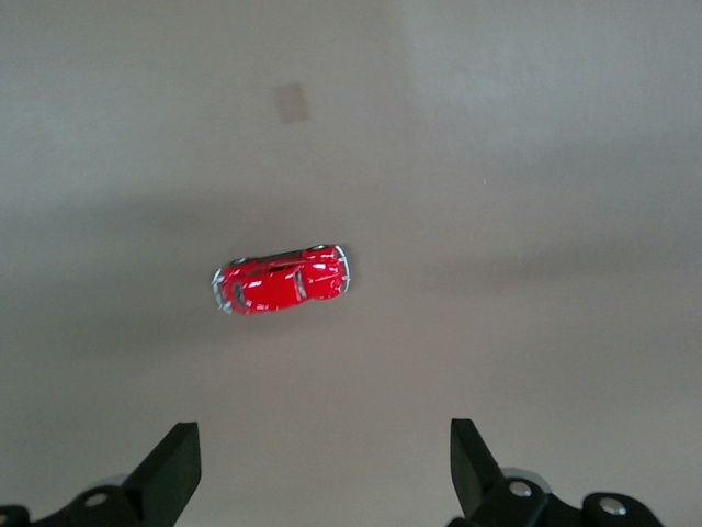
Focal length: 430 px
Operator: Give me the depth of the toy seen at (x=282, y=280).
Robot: roughly 35.8 cm
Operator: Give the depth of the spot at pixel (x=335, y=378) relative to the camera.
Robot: roughly 41.8 cm
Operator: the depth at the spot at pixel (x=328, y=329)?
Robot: roughly 40.3 cm
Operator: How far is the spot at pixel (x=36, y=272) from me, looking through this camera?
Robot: roughly 36.2 cm
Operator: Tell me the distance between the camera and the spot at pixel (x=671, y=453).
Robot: roughly 48.4 cm
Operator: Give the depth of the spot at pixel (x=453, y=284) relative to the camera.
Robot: roughly 40.0 cm
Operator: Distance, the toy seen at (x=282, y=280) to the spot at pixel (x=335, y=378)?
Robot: roughly 12.2 cm
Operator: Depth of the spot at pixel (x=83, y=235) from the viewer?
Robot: roughly 35.7 cm
